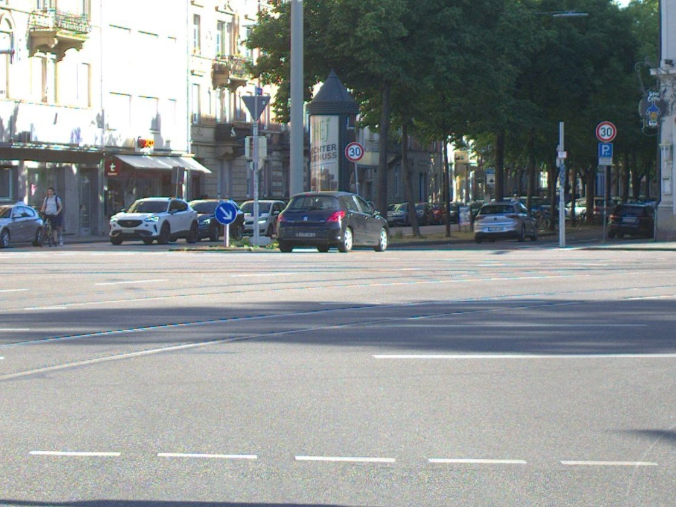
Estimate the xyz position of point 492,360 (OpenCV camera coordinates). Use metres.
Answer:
(1.26, 0.86, 16.88)

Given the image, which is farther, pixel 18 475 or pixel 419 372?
pixel 419 372

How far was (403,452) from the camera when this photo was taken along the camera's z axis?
11295 millimetres

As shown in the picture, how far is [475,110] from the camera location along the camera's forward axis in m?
79.5

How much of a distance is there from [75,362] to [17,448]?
5.06 meters

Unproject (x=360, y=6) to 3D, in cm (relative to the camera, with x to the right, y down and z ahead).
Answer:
(73, -801, 6733)

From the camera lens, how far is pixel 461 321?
68.7 feet

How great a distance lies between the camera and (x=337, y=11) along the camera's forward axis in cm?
6910

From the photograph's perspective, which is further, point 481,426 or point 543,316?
point 543,316

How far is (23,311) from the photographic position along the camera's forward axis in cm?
2241

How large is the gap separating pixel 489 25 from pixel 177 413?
56.8 metres

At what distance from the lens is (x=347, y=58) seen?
71179 mm

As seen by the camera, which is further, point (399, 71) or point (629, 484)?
point (399, 71)

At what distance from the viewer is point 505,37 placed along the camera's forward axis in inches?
2718

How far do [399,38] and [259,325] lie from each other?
1896 inches

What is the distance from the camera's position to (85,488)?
9.79 meters

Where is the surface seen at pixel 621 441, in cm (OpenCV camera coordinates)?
(164, 108, 1200)

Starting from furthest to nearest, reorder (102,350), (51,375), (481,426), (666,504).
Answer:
1. (102,350)
2. (51,375)
3. (481,426)
4. (666,504)

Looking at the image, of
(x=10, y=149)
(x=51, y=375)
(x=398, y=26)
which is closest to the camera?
(x=51, y=375)

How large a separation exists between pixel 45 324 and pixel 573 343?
17.2ft

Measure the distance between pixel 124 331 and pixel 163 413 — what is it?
677cm

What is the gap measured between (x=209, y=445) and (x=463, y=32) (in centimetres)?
5847

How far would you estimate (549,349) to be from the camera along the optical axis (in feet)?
59.3
